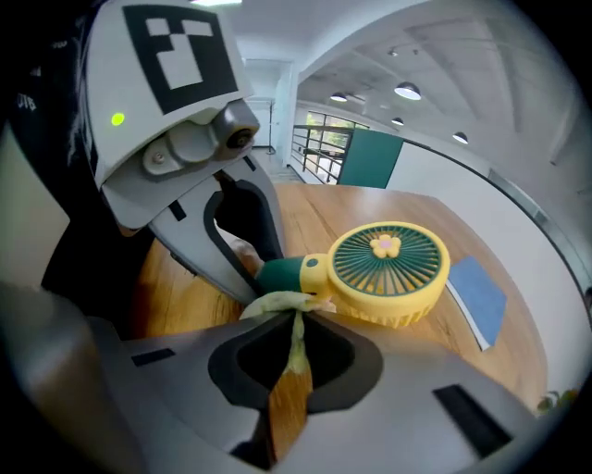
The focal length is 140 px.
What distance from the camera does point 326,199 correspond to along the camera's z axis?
296mm

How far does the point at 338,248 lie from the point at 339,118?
6.08m

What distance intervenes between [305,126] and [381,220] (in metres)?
2.87

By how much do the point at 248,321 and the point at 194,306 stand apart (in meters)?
0.08

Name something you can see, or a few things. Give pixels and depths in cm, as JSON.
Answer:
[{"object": "pale cloth", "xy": [277, 303], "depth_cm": 10.8}]

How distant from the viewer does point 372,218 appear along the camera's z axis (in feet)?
0.86

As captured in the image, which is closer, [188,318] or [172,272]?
[188,318]

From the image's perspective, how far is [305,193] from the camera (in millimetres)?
306

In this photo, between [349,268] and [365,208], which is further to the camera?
[365,208]

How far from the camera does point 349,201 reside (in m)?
0.30

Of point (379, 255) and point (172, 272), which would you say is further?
point (172, 272)

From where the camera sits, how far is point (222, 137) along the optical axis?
0.200 ft

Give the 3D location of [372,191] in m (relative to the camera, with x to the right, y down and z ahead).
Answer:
(0.221, -0.146, 0.383)

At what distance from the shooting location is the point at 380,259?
0.10 meters

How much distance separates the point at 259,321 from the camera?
0.259 feet

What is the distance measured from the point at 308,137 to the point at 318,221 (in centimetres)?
282.4

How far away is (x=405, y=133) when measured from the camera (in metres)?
3.67

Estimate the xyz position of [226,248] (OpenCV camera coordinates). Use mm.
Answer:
(-49, 6, 88)
